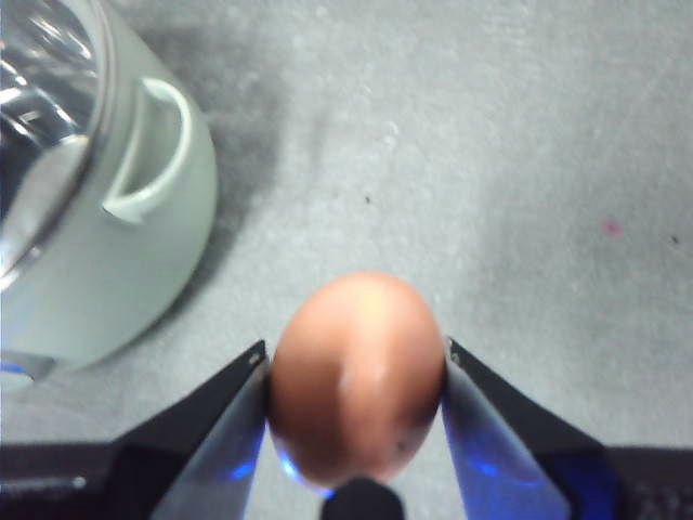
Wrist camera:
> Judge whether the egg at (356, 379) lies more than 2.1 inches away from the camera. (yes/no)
yes
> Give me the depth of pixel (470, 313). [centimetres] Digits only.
31.5
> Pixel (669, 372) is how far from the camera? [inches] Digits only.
11.3
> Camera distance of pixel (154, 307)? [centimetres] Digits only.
31.0
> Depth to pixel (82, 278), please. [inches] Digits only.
9.8
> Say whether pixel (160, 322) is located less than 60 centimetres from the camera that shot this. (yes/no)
yes
